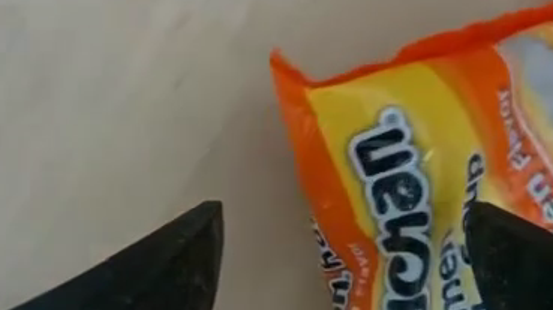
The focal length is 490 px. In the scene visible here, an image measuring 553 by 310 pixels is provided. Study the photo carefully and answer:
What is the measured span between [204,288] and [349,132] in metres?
0.046

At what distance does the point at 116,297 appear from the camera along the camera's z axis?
0.065m

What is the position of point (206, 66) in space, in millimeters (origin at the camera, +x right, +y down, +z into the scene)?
(-20, -25, 139)

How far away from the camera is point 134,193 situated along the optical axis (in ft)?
0.452

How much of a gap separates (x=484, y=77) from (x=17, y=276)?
133 millimetres

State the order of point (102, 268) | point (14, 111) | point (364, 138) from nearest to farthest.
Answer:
point (102, 268)
point (364, 138)
point (14, 111)

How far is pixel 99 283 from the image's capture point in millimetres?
69

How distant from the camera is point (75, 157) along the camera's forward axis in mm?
134

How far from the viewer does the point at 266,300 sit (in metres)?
0.146

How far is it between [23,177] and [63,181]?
10 mm

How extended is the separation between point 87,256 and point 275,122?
6.4 centimetres

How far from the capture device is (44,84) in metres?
0.132

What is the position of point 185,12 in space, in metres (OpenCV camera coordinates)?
(-0.026, -0.040, 0.136)

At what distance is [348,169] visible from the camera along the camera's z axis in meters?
0.111

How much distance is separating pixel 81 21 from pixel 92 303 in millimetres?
93

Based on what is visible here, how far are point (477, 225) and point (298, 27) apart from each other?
0.076 m

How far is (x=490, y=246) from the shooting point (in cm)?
9.3

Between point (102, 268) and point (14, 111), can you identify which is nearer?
point (102, 268)

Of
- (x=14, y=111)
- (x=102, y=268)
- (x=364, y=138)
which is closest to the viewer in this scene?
(x=102, y=268)

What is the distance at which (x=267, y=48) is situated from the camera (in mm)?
141

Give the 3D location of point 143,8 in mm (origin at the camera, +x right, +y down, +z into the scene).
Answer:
(-37, -41, 134)

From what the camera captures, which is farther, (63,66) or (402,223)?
(63,66)

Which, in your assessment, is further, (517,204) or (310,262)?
(310,262)
